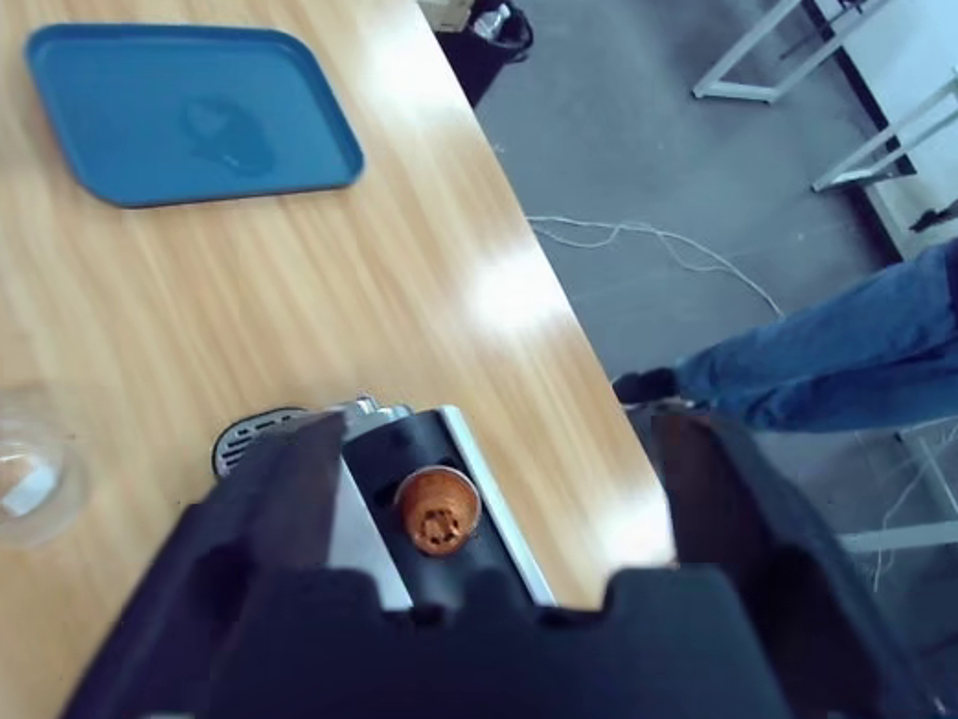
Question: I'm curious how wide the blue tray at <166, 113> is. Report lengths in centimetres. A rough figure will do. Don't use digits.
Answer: twenty-three centimetres

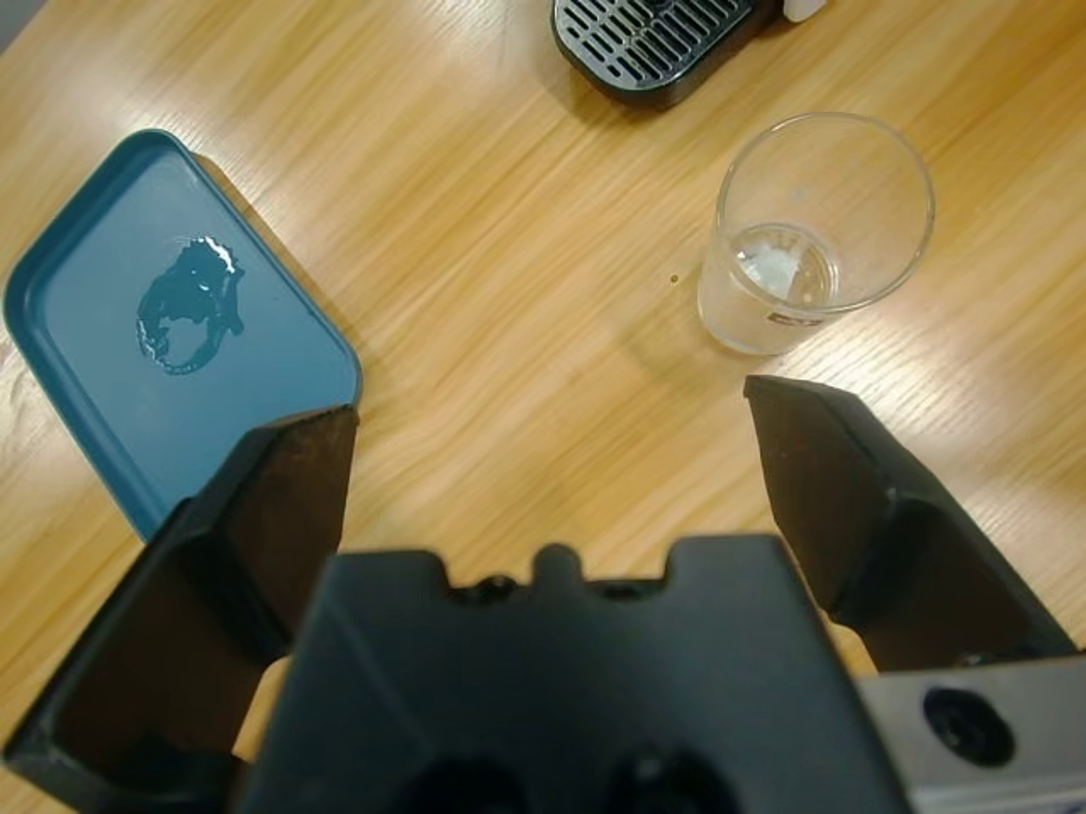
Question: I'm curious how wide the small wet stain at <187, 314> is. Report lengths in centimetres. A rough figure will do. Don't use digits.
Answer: eight centimetres

